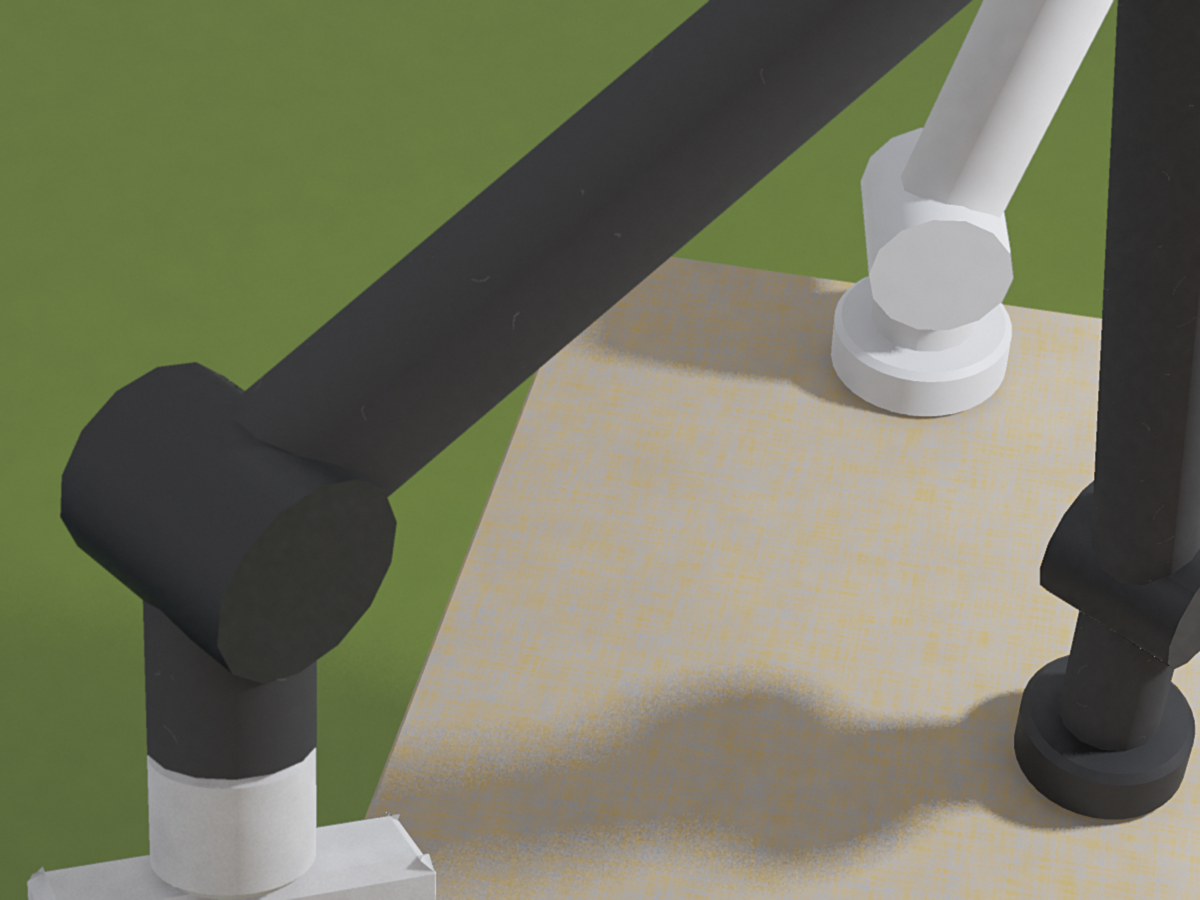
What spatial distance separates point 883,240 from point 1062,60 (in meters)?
0.142

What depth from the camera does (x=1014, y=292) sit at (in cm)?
249.8

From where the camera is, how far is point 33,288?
250.4 centimetres

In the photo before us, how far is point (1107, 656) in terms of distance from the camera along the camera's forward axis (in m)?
1.041

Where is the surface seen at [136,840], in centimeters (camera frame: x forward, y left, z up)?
(195.0, 40.8, -34.4)

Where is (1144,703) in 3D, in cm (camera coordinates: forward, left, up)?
(106.0, -26.1, -12.1)

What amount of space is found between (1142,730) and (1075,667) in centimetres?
4.8

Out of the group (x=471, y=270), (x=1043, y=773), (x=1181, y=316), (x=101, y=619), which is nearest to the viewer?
(x=471, y=270)

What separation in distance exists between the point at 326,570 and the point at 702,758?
0.534 metres

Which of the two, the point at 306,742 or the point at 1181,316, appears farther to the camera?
the point at 1181,316

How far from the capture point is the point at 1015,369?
4.393 feet

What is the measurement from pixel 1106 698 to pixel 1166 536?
12.3cm

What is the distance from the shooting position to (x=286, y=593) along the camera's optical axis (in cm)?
61.2

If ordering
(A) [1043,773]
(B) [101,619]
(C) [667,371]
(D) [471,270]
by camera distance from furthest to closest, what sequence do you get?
(B) [101,619]
(C) [667,371]
(A) [1043,773]
(D) [471,270]

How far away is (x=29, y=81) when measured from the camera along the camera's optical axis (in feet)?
9.196

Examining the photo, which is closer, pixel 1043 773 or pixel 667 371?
pixel 1043 773

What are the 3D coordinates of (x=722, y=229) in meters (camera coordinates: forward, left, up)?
(2.582, -0.143, 0.257)

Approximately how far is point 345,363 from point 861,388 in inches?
28.76

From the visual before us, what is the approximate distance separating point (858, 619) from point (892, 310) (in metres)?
0.186

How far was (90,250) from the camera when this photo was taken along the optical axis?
2.554m

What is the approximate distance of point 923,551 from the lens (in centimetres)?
122.9

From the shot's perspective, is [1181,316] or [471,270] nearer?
[471,270]

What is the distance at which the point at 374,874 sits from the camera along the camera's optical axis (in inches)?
26.40
